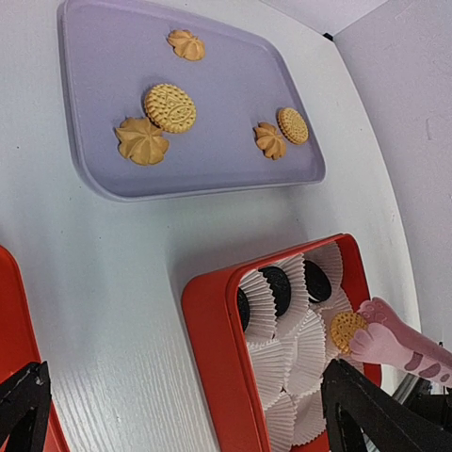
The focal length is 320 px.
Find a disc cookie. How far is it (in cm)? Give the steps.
Pixel: (169, 107)
Edges: (151, 89), (190, 128)
Span in the image = √((190 - 151)² + (128 - 89)²) = 55 px
Actual span ≈ 4.8 cm
Depth = focal length · actual span / span in the image = 320 · 4.8 / 55 = 27.9 cm
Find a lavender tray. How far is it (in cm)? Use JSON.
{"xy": [119, 56], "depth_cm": 26.1}
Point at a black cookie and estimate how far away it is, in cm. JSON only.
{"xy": [318, 282], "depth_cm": 29.7}
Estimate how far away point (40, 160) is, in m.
0.204
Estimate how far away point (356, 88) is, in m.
0.603
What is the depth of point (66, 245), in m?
0.202
